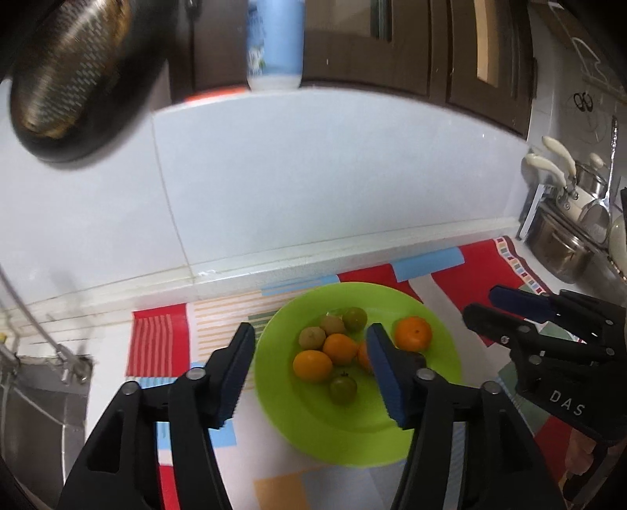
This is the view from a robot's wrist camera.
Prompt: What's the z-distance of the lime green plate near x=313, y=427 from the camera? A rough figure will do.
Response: 7 inches

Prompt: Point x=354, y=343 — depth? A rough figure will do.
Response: 9 inches

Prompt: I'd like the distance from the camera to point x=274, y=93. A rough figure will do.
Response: 7 inches

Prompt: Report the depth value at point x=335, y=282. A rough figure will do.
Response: 13 inches

